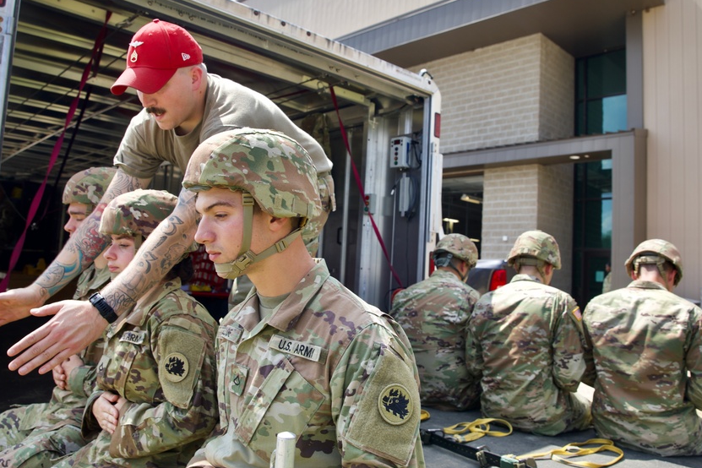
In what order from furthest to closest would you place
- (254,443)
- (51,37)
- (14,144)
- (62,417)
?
(14,144) → (51,37) → (62,417) → (254,443)

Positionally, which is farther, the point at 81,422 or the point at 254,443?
the point at 81,422

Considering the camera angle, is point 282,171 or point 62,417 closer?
point 282,171

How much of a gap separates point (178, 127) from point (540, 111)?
36.7 feet

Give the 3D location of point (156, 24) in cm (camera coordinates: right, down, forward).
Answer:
(-80, -87, 248)

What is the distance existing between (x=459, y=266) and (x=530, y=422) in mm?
1253

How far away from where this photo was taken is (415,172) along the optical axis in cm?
451

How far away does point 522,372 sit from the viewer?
378cm

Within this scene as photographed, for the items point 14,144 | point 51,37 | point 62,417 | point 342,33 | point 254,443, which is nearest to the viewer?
point 254,443

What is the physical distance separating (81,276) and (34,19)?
1661 millimetres

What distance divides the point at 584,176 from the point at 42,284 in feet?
42.7

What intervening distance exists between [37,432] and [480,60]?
12900mm

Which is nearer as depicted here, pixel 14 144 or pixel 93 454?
pixel 93 454

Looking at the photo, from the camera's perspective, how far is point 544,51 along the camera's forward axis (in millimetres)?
12832

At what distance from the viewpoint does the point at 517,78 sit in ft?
42.6

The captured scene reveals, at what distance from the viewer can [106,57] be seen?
4.39 meters

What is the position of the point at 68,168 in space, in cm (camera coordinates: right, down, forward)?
(-383, -89, 824)

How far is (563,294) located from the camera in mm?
3764

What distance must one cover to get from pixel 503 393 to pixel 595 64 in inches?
475

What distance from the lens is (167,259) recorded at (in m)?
2.24

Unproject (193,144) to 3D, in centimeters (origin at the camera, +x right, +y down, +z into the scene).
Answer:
(-74, -42, 286)

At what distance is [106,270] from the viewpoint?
3.06 metres

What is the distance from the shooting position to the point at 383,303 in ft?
15.5
